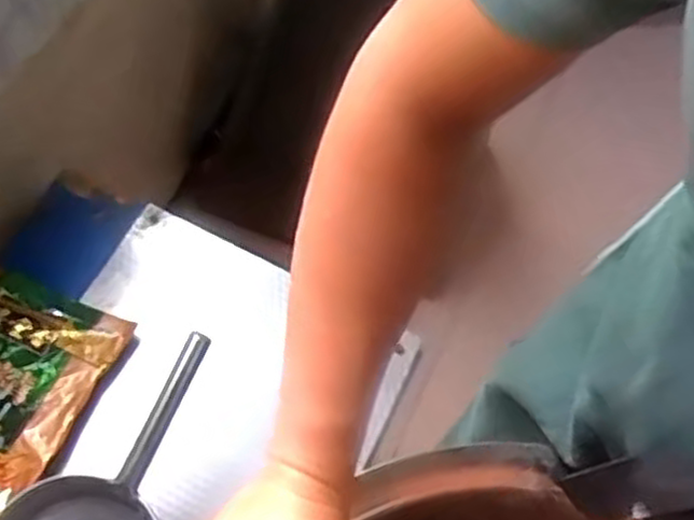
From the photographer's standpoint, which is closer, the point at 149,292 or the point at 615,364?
the point at 615,364

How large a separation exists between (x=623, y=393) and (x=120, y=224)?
68.0 centimetres

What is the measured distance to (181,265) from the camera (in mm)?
940

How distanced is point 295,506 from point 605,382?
7.39 inches

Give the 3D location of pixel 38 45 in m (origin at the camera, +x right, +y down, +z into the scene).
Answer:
(-0.360, -0.250, 0.930)

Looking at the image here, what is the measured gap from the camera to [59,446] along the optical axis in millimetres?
820

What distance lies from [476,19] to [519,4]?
0.160 feet

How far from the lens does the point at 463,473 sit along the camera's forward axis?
21.31 inches

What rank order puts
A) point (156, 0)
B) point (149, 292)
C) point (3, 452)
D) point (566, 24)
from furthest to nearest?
point (156, 0) → point (149, 292) → point (3, 452) → point (566, 24)

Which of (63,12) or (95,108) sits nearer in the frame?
(63,12)

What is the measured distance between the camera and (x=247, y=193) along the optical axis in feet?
5.07

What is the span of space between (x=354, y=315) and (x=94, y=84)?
785 millimetres

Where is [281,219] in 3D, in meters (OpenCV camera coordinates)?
(-0.126, -0.079, 1.569)

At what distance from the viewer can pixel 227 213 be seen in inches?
60.21

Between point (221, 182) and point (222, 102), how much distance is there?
0.15 m

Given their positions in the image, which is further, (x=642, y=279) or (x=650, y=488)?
(x=642, y=279)

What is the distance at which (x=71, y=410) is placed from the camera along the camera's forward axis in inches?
33.00

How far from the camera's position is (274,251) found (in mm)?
1535

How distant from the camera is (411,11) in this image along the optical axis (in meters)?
0.39

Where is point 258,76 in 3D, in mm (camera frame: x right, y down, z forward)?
(-163, -334, 1488)

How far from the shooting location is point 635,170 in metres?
1.29

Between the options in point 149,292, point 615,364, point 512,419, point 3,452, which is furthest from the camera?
point 149,292

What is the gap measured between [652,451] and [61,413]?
610 millimetres
